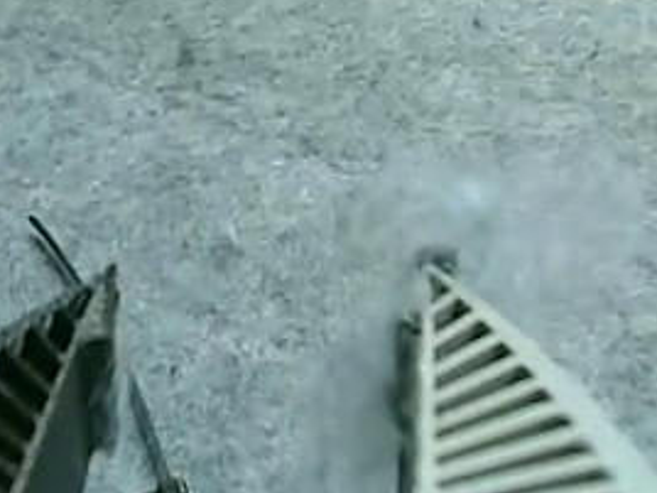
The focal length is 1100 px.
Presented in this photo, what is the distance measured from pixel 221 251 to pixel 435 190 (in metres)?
0.048

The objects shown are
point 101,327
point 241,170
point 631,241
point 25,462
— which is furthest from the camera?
point 241,170

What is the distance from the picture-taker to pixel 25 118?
0.275 m

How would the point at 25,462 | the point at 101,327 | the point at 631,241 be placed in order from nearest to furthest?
the point at 25,462
the point at 101,327
the point at 631,241

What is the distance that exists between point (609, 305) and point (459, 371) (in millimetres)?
117

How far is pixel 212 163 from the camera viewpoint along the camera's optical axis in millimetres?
260

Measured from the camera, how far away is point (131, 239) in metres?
0.250

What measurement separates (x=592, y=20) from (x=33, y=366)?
18.8cm

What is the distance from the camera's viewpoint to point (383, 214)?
0.805ft

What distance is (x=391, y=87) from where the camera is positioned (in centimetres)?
26.6

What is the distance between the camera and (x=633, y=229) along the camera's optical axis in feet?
0.776

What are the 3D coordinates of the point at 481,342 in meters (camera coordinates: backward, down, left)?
(-0.122, 0.010, -0.016)

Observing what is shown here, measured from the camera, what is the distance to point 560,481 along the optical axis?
10.1 cm

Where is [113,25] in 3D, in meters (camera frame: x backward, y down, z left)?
(-0.291, -0.059, 0.057)

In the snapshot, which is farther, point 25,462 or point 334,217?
point 334,217

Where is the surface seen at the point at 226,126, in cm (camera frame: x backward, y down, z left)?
(-26.5, -2.9, 2.4)

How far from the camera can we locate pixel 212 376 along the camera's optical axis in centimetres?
22.8

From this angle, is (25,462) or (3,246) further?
(3,246)

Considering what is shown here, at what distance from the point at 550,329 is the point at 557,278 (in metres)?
0.012

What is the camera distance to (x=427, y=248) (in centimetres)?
23.9

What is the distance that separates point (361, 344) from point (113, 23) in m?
0.120

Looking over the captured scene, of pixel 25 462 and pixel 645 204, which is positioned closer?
pixel 25 462

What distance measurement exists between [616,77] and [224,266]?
0.319 feet
